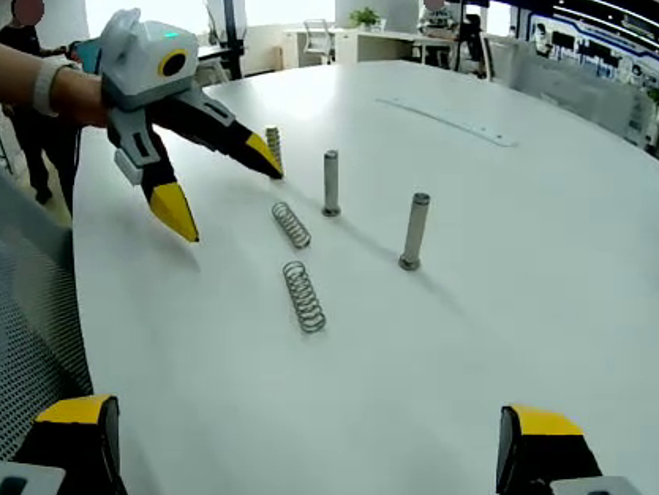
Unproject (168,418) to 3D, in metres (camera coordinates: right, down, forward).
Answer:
(-0.085, 0.093, 0.149)

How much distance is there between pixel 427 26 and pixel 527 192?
14.087 feet

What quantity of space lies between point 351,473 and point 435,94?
751 mm

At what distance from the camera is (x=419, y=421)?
6.04 inches

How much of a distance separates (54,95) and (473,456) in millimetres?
417

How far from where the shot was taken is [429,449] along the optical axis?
0.461ft

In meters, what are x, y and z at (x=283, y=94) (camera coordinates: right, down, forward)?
(-0.093, -0.327, 0.659)

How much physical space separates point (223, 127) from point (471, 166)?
29.2 centimetres

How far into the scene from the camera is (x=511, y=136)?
488 mm

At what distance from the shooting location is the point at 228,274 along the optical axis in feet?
0.780

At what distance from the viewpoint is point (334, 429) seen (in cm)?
15.1

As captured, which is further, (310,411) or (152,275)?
(152,275)

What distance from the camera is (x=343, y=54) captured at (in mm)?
3497

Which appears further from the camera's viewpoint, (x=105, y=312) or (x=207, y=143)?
(x=207, y=143)

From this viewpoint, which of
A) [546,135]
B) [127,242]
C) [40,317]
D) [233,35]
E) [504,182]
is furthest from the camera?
[233,35]

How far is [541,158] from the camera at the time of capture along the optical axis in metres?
0.424

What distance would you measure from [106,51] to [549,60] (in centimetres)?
116.6

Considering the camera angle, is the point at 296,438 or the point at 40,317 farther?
the point at 40,317

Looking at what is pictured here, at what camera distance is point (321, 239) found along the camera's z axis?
0.883 ft

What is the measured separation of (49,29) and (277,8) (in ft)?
10.290

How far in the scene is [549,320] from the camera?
7.91 inches

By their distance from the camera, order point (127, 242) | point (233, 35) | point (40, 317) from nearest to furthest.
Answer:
point (40, 317) < point (127, 242) < point (233, 35)

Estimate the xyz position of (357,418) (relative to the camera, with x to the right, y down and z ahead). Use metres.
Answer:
(0.016, 0.087, 0.156)
